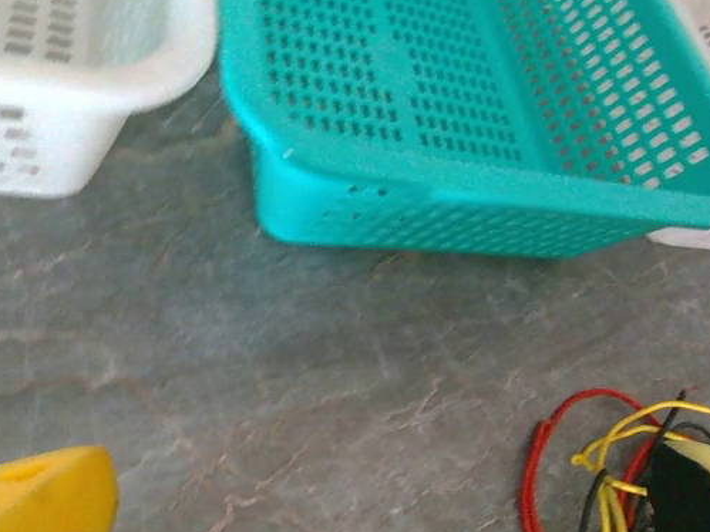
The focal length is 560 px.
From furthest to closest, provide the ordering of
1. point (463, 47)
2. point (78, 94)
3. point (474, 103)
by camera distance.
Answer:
point (463, 47) > point (474, 103) > point (78, 94)

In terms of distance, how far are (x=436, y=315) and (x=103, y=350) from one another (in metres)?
0.153

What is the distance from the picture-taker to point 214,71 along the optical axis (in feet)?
0.997

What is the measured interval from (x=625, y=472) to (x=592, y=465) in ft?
0.064

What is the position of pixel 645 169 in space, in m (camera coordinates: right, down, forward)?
(0.162, -0.053, 0.305)

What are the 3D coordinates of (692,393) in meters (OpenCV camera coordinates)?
(0.201, 0.076, 0.326)

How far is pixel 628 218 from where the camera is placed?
21.2 cm

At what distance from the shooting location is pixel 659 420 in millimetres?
306

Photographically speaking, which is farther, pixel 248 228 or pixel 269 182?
pixel 248 228

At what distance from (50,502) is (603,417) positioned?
279 millimetres

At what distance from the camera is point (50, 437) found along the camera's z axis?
0.644 ft

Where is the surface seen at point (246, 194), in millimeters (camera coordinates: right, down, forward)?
(-53, -35, 275)

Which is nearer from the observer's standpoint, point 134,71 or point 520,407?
point 134,71

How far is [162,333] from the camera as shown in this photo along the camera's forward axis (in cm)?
22.8

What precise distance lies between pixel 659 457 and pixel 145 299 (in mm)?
197

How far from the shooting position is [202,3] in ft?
0.566

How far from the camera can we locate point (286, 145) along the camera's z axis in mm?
160

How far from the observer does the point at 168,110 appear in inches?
11.04

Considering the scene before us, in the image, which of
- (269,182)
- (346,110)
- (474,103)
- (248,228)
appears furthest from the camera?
(474,103)

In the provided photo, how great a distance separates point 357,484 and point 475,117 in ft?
0.810

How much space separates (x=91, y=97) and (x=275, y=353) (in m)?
0.131

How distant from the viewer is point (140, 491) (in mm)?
198

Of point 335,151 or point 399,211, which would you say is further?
point 399,211
